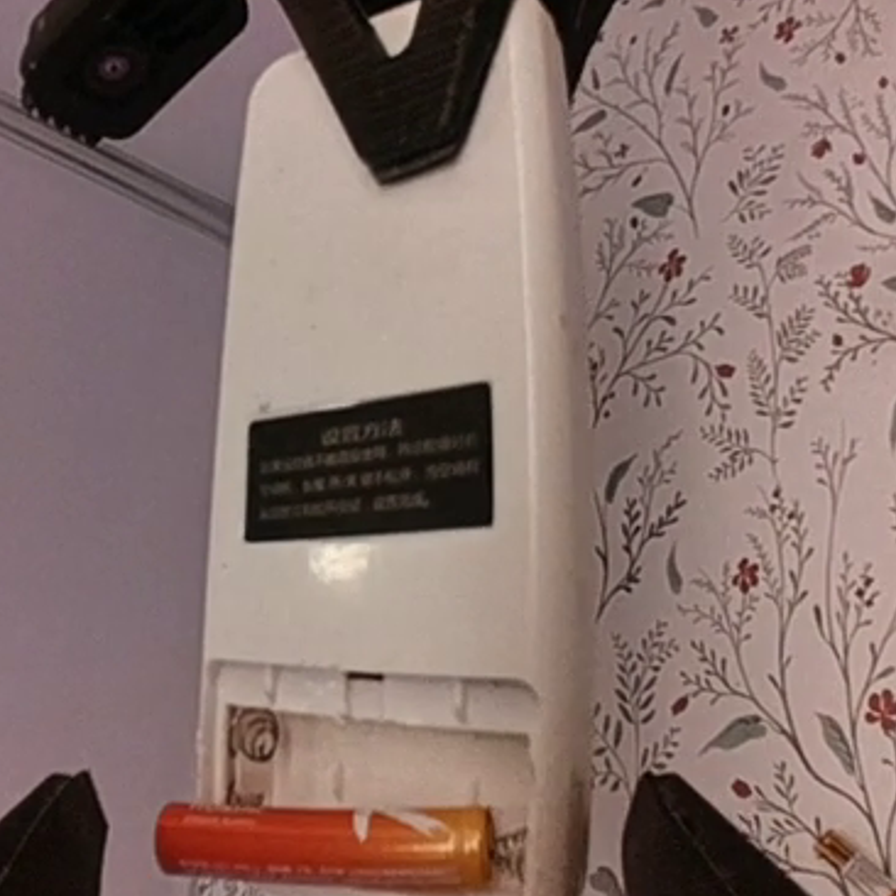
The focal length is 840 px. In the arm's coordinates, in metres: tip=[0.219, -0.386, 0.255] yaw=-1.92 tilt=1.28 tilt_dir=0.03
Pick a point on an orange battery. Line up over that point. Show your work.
Orange battery: at (326, 848)
Going straight down, the gripper lands at: (362, 829)
Offset right in the picture ≈ -0.001 m
Offset up in the picture ≈ -0.003 m
Picture right, in the arm's axes = (cos(yaw), sin(yaw)) = (cos(-1.92), sin(-1.92)) = (-0.342, -0.940)
Picture up, in the arm's axes = (-sin(yaw), cos(yaw)) = (0.940, -0.342)
Move = offset right * picture right + offset up * picture up = -0.001 * (-0.342, -0.940) + (-0.003) * (0.940, -0.342) = (-0.002, 0.002) m
Goal = tip + move = (0.219, -0.386) + (-0.002, 0.002) = (0.217, -0.384) m
Length of the move = sqrt((-0.002)^2 + 0.002^2) = 0.003 m
Lined up before moving (within 0.02 m)? 0.003 < 0.02, so yes
